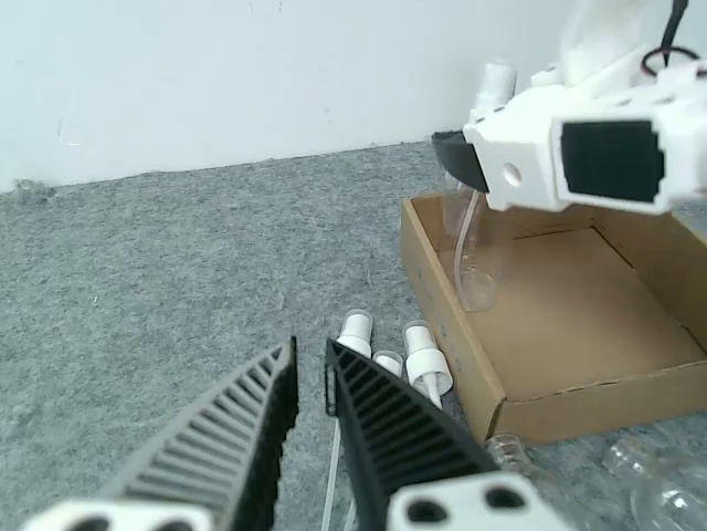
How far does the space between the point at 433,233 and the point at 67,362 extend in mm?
288

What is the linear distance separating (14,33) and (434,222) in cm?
43.9

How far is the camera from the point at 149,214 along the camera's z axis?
0.482 meters

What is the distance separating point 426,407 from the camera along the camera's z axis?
11.0 centimetres

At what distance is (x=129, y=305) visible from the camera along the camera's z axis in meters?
0.398

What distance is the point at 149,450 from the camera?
8.9 centimetres

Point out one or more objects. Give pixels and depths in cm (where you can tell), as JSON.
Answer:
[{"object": "cardboard box", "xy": [576, 321], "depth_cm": 37.8}, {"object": "clear bottle", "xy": [474, 260]}, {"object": "white wall", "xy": [221, 77], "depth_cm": 53.2}]

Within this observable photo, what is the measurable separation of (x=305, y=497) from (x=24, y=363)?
239mm

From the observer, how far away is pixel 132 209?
487mm

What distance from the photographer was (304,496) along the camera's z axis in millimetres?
267

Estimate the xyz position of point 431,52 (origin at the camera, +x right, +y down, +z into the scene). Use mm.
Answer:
(86, -238, 547)

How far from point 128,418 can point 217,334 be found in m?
0.083

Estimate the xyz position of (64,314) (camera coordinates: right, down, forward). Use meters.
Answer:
(-0.227, 0.035, 0.395)

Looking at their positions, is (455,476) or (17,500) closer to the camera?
(455,476)

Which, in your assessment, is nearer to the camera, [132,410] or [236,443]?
[236,443]

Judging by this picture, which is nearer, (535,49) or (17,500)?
(17,500)

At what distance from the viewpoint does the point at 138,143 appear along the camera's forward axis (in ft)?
1.837

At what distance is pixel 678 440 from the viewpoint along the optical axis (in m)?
0.283
